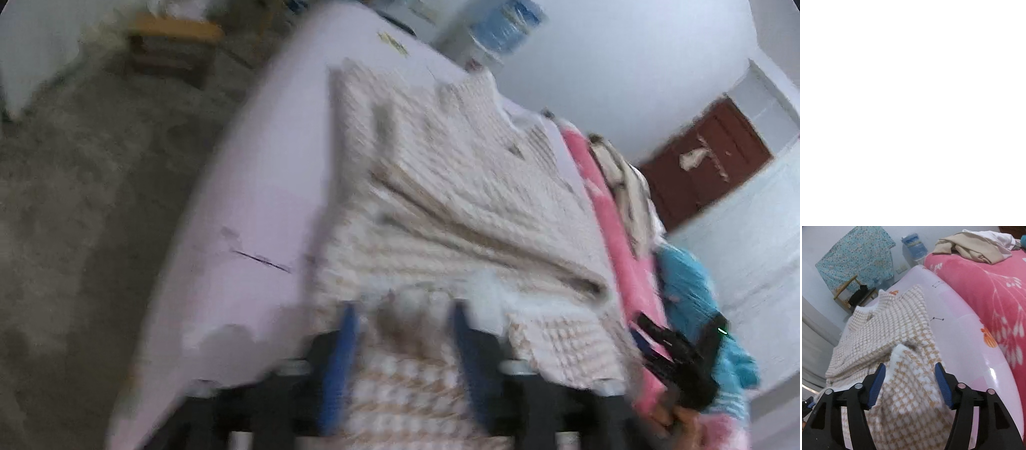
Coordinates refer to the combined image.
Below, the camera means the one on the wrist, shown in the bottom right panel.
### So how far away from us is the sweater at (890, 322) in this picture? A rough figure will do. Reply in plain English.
It's about 249 mm away.

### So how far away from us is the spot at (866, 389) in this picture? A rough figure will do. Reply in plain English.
It's about 70 mm away.

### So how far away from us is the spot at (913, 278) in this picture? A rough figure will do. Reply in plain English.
It's about 396 mm away.

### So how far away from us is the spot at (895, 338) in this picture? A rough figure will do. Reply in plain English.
It's about 192 mm away.

